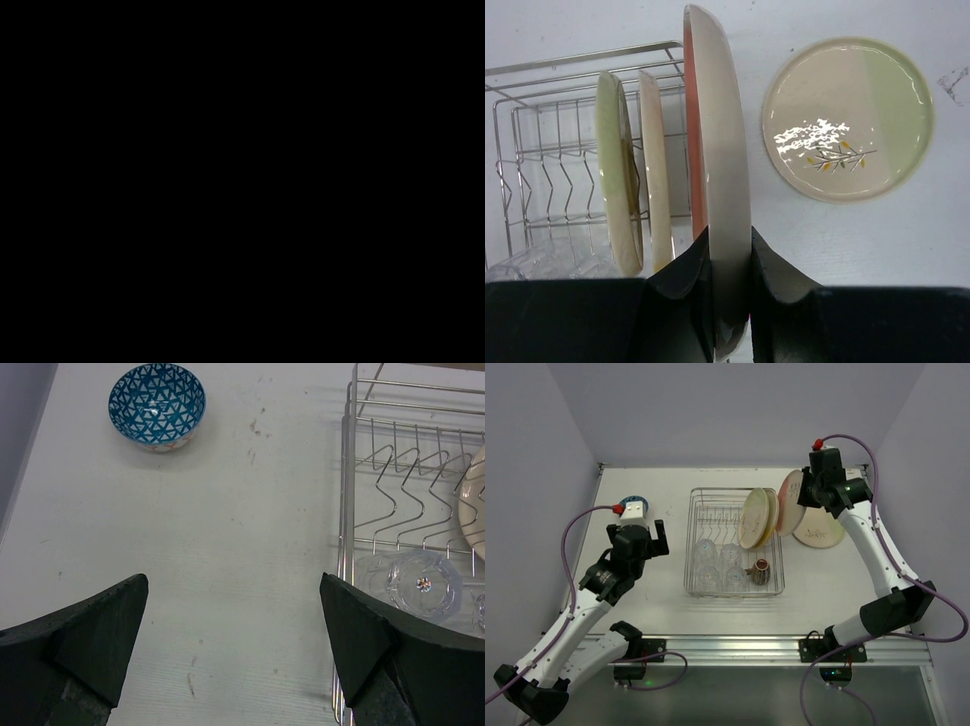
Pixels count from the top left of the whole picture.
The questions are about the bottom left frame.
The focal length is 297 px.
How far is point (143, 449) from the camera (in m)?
0.401
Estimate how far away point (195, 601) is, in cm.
35.5
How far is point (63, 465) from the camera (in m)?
0.393
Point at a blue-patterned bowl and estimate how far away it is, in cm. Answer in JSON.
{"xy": [157, 404], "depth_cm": 40.0}
